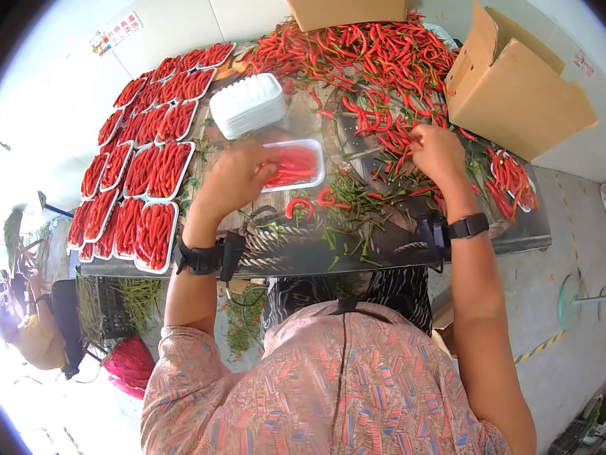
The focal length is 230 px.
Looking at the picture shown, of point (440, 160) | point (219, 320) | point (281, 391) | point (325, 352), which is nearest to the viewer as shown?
point (281, 391)

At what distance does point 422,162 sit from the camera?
289 millimetres

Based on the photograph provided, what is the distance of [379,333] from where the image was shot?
0.246 metres

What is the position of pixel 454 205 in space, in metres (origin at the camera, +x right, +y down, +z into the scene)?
(0.191, -0.031, 0.251)

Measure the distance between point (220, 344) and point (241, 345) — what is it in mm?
135

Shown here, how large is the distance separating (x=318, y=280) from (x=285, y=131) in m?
0.331

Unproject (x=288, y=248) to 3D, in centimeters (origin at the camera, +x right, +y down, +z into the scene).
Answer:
(-2.2, 3.2, 36.2)

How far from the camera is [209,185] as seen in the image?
0.273m

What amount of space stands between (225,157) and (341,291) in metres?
0.841

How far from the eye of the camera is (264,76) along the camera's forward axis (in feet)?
1.242

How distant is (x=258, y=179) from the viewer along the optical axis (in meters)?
0.302

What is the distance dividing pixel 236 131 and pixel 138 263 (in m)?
0.315

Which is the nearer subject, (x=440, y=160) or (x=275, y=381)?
(x=275, y=381)

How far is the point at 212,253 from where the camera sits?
0.958 ft

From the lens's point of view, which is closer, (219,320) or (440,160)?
(440,160)

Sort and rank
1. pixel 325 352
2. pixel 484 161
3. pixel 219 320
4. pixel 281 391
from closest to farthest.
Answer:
1. pixel 281 391
2. pixel 325 352
3. pixel 484 161
4. pixel 219 320

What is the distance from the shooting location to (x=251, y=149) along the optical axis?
295mm

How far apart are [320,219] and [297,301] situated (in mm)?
203

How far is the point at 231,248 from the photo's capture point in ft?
1.027

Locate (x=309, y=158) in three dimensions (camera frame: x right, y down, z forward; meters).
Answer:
(0.009, -0.114, 0.374)

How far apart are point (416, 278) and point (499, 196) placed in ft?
0.868

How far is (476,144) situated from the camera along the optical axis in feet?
1.229

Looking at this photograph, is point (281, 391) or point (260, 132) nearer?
point (281, 391)
